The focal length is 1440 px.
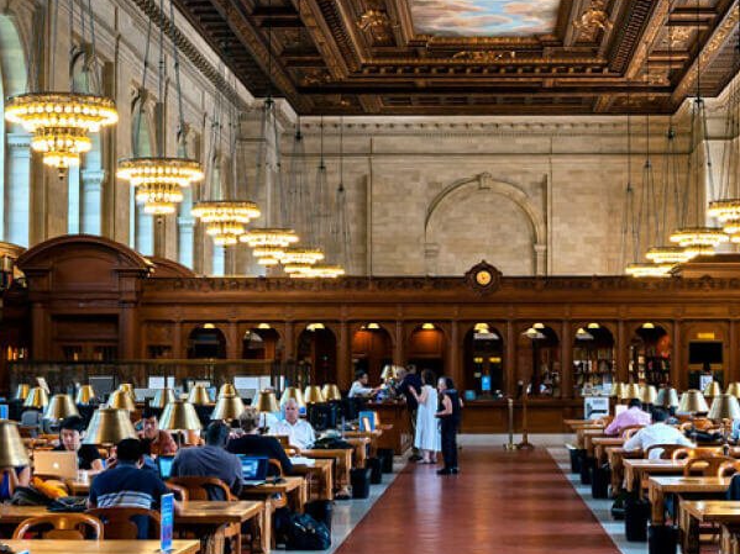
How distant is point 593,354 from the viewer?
32958 millimetres

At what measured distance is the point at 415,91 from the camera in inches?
1641

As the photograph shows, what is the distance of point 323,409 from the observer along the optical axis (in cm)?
1890

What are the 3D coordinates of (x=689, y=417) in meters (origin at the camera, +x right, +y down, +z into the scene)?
(4.26, 1.87, 18.88)

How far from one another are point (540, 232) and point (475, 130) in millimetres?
3864

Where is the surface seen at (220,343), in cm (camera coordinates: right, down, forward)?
(-313, 141, 3065)

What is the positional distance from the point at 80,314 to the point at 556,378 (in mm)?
10531

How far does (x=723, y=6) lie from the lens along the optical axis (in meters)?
31.2

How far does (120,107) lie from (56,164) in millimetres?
12224

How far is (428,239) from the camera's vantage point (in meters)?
45.9

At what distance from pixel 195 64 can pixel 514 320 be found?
12494 mm

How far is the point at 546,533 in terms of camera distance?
13.4 metres

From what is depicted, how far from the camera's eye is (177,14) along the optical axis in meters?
34.7

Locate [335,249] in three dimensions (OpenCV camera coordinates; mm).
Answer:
(-1086, -861, 46310)

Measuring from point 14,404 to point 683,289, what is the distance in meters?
14.7

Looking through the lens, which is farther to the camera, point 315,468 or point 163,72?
point 163,72

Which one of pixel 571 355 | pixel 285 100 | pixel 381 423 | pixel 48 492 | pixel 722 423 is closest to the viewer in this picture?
pixel 48 492

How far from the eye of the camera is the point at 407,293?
98.3ft

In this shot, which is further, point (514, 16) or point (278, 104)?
point (278, 104)

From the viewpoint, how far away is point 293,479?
11.8 m

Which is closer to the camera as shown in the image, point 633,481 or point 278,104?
point 633,481

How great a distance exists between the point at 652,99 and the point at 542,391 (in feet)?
45.9

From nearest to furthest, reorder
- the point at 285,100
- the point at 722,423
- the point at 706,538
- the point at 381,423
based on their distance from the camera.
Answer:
the point at 706,538 → the point at 722,423 → the point at 381,423 → the point at 285,100
